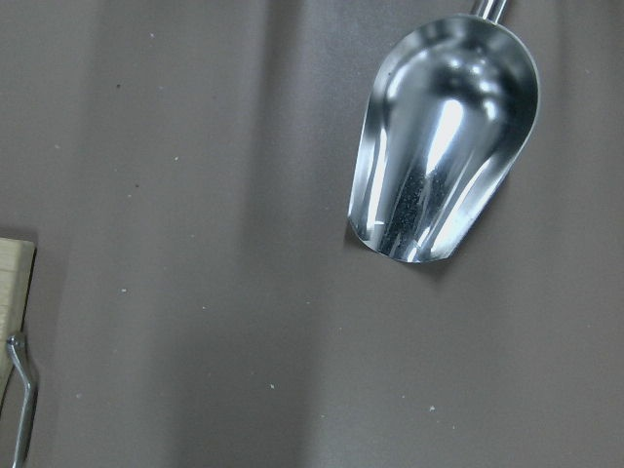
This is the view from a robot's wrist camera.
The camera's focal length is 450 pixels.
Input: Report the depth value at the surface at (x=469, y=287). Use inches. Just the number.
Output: 11.6
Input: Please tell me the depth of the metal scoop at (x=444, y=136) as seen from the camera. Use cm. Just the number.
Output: 28.0
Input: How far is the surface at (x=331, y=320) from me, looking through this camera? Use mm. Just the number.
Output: 298
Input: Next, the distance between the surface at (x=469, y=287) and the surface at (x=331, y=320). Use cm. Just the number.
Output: 9.3
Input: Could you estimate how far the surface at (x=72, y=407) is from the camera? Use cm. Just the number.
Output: 30.0
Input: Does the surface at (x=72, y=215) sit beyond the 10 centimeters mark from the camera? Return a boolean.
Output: True
